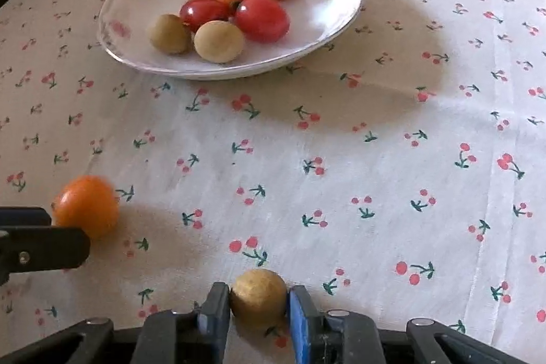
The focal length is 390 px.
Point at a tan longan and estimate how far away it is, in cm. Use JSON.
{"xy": [259, 298], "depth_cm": 13.7}
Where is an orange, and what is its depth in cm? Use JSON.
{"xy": [87, 207], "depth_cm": 17.6}
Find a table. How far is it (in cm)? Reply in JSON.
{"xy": [410, 133], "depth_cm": 20.8}
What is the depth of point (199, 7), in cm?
23.3
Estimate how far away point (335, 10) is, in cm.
24.0
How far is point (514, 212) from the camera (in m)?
0.178
